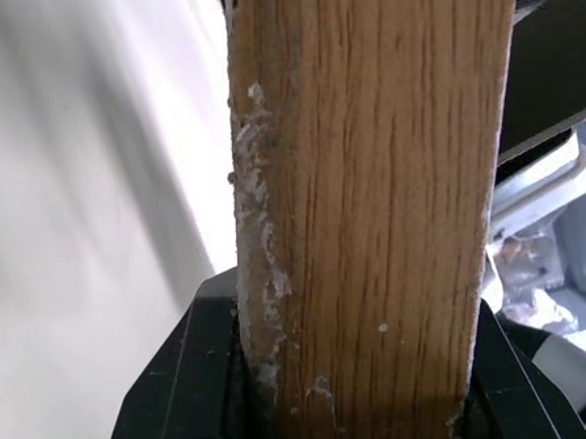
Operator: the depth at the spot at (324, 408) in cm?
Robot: 6.3 centimeters.
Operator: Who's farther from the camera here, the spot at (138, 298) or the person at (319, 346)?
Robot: Person not visible.
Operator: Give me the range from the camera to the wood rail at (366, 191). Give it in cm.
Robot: 5.8 centimeters.
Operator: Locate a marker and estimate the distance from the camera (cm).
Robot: No marker in view.
